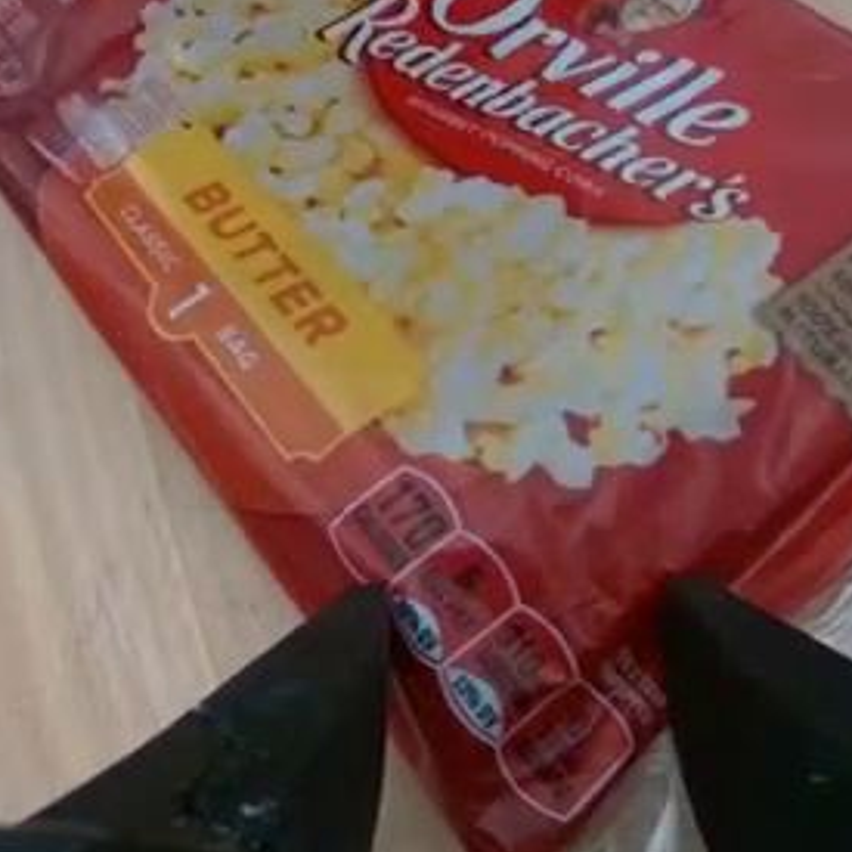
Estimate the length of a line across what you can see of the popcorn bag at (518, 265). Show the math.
Physical size ~ 10.4 cm
Edges: (212, 482), (845, 35)
Size in pixels = sqrt((845 - 212)**2 + (482 - 35)**2) = 775 px
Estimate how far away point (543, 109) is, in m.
0.134
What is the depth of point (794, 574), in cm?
10.7
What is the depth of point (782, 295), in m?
0.118
